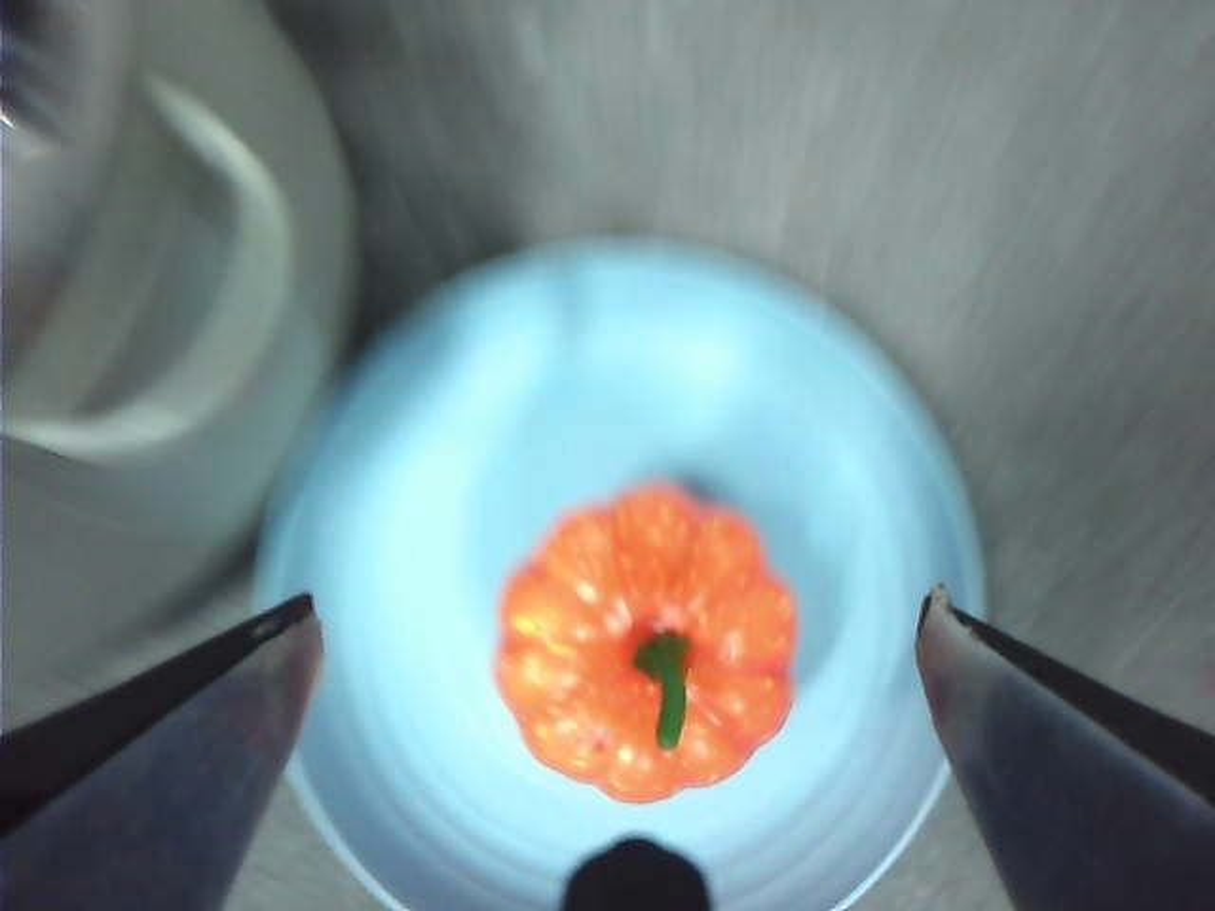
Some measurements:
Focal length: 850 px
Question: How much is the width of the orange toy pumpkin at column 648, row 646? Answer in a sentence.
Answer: The orange toy pumpkin at column 648, row 646 is approximately 7.3 cm in width.

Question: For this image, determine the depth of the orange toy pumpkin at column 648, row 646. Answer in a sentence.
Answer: In camera coordinates, the orange toy pumpkin at column 648, row 646 has a depth of 20.3 cm.

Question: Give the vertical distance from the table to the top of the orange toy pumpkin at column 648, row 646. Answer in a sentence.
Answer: Measured up from the table, the highest point of the orange toy pumpkin at column 648, row 646 is at 7.5 cm.

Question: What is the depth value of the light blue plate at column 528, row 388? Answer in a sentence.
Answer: Relative to the camera, the light blue plate at column 528, row 388 sits at a depth of 27.5 cm.

